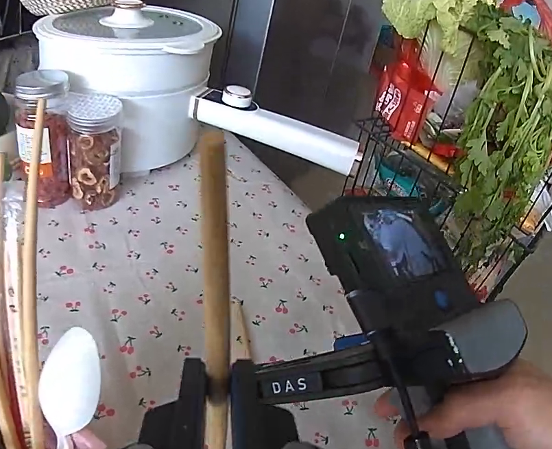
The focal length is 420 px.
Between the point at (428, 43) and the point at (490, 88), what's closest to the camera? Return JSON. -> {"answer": "point at (490, 88)"}
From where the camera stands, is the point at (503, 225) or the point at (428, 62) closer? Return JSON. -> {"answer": "point at (503, 225)"}
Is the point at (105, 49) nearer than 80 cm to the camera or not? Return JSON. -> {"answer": true}
